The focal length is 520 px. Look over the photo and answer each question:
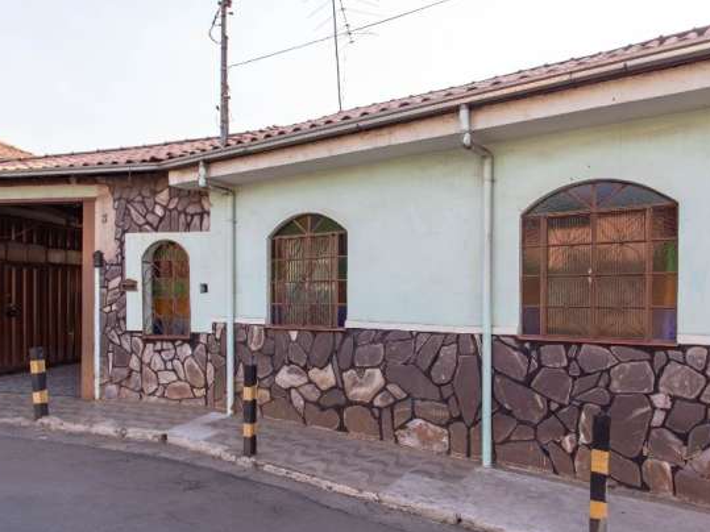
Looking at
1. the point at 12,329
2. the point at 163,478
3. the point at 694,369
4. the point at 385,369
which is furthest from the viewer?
the point at 12,329

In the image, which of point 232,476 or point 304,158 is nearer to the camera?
point 232,476

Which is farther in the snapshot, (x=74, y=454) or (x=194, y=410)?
(x=194, y=410)

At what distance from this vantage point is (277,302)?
23.9 feet

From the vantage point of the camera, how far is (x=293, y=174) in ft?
22.8

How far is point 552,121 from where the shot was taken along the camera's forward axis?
15.5 ft

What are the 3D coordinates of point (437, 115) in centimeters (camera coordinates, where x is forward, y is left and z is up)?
(519, -83, 151)

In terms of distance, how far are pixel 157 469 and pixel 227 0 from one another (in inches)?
304

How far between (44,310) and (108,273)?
4.29 metres

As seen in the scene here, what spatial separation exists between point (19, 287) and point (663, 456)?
11.8m

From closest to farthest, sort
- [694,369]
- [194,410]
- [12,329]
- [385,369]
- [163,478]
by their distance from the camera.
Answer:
[694,369] → [163,478] → [385,369] → [194,410] → [12,329]

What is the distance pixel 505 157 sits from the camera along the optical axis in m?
5.35

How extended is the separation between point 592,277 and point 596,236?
392 millimetres

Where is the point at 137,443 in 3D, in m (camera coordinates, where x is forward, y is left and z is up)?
(6.42, 2.62, -2.14)

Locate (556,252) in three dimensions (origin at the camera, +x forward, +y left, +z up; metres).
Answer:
(5.11, -2.01, 0.14)

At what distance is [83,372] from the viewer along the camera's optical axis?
8615 mm

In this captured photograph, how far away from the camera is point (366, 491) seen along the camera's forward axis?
4660 millimetres

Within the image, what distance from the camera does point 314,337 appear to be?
22.3 ft

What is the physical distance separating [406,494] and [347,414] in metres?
1.99

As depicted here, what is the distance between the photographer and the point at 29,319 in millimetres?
11320

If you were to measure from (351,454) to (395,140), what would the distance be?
11.2 feet

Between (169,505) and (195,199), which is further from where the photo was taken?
(195,199)

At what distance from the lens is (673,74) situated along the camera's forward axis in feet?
13.0
